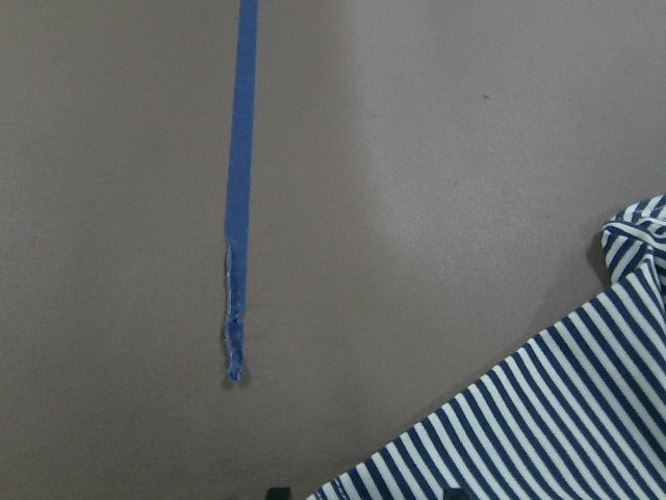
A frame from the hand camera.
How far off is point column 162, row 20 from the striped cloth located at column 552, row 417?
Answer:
Roughly 26.3 centimetres.
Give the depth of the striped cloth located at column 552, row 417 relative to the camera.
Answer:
Roughly 17.6 centimetres.
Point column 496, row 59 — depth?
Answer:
Roughly 25.8 centimetres.
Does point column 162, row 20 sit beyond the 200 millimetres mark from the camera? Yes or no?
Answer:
Yes.
